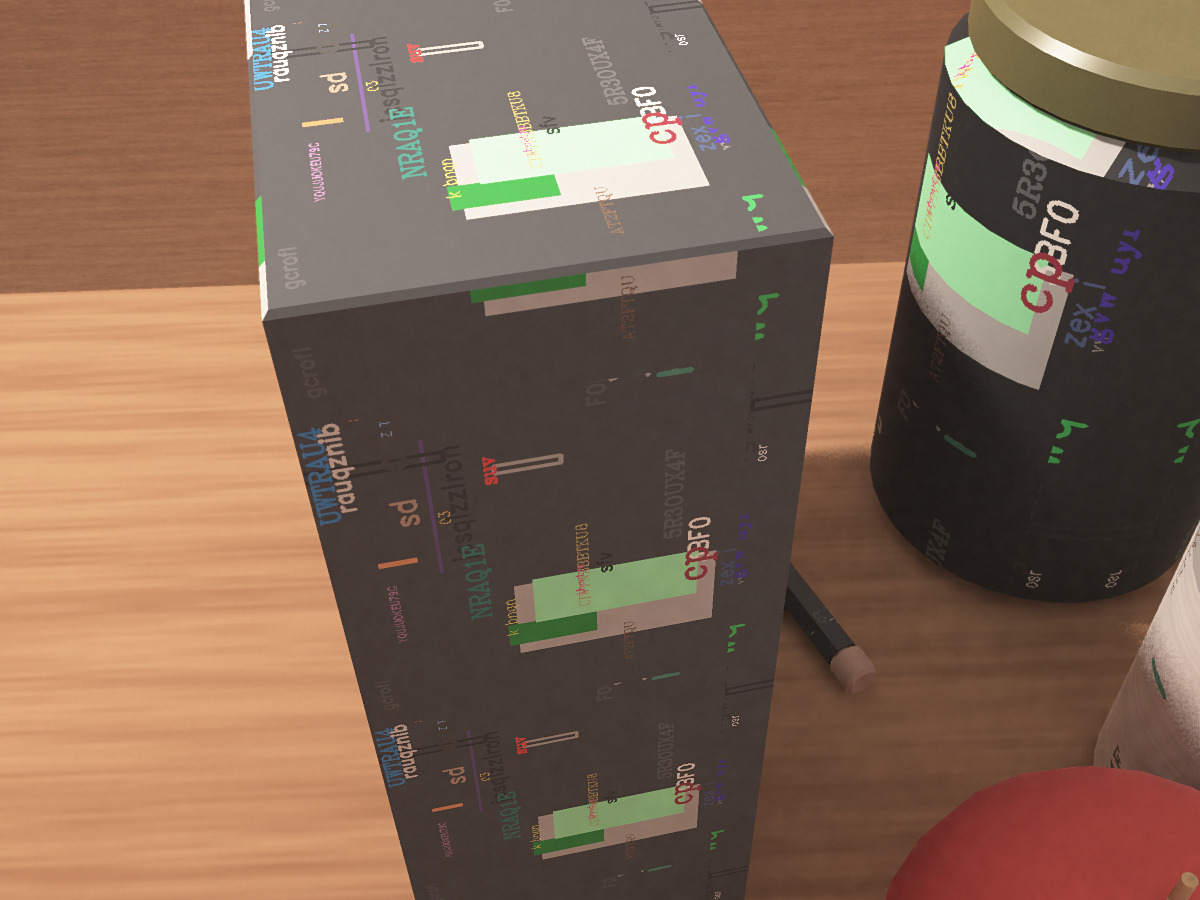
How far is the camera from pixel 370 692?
186 mm

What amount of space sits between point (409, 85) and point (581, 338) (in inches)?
1.77

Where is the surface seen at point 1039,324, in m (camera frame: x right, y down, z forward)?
(0.094, -0.027, 0.280)

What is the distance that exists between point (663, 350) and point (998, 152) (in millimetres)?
144

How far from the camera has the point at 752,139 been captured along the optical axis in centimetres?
15.7

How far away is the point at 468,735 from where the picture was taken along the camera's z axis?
0.20 metres

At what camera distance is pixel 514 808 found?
0.22 meters

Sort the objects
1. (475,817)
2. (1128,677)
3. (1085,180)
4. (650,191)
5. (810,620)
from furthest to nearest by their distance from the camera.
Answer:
(810,620) > (1128,677) > (1085,180) > (475,817) > (650,191)

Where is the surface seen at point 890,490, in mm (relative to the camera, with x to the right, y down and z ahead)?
(78, 11, 352)

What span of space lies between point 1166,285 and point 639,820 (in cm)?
14.8

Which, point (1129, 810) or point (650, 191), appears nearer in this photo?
point (650, 191)

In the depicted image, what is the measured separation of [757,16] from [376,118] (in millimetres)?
2387

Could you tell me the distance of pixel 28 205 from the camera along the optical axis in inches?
79.95

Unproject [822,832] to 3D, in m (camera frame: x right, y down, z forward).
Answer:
(0.051, 0.087, 0.300)

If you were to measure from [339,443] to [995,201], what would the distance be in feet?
0.56

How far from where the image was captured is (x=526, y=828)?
0.22 meters

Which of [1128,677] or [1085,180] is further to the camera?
[1128,677]

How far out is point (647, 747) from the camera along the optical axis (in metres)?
0.21

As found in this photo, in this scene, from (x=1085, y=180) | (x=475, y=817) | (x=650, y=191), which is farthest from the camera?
(x=1085, y=180)

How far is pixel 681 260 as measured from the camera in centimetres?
14.2

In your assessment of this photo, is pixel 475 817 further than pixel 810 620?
No

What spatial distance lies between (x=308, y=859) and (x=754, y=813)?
4.56 inches

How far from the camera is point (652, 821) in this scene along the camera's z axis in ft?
0.75
